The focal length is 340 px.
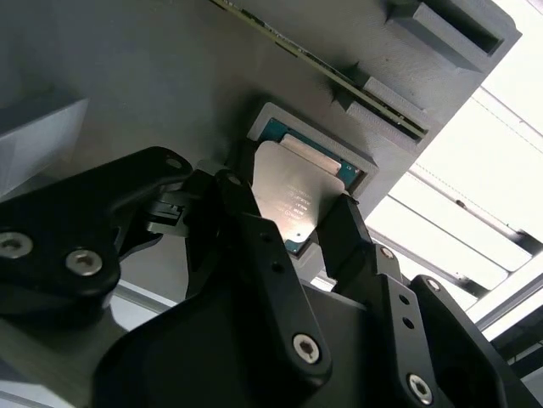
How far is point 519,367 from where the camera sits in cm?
108.2

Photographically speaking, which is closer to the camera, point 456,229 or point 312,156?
point 312,156

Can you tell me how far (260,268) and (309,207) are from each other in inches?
2.99

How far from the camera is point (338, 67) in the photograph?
137 mm

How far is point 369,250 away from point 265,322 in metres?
0.07

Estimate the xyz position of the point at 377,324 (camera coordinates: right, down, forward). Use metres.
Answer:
(0.027, 0.031, 0.085)

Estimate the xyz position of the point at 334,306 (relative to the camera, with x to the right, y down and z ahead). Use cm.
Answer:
(1.7, 2.7, 8.6)

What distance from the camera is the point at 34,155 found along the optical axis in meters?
0.13

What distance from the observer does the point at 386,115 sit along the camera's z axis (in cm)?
12.1

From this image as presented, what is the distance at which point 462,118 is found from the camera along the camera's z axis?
0.15 metres

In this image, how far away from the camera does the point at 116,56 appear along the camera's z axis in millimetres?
137

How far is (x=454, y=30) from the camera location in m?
0.11

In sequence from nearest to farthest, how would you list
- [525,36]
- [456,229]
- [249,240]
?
[249,240]
[525,36]
[456,229]

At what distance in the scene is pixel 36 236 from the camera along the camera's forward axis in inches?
2.46

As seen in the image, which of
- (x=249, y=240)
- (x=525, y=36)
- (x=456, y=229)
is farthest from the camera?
(x=456, y=229)

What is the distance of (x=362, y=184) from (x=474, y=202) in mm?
72

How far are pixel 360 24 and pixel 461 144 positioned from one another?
7.6cm

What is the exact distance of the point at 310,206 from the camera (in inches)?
5.82

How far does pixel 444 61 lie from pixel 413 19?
0.113ft

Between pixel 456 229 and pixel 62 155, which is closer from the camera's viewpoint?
pixel 62 155

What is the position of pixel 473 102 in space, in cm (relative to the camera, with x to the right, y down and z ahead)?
(9.1, -4.5, 15.0)

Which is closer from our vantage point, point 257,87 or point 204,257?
point 204,257

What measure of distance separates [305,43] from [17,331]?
0.13 m
